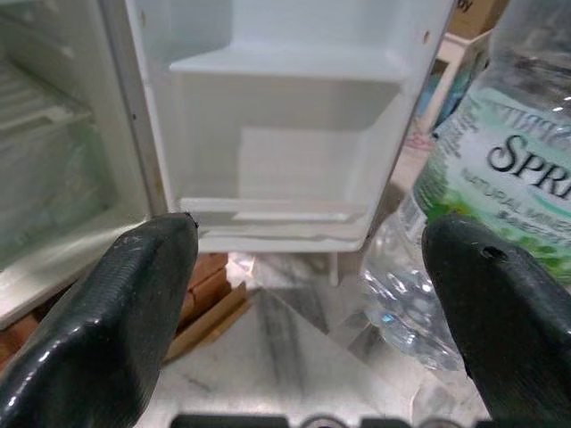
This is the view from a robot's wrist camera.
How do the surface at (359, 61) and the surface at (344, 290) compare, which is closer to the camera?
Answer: The surface at (359, 61)
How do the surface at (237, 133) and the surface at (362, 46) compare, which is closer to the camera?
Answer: The surface at (362, 46)
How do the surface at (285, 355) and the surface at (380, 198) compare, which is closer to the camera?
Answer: The surface at (380, 198)
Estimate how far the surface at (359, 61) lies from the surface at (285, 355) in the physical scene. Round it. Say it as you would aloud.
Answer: Sixty-seven centimetres
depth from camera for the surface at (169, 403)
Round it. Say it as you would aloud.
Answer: Seventy-seven centimetres
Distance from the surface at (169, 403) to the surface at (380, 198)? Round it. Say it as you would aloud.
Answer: Sixty-two centimetres
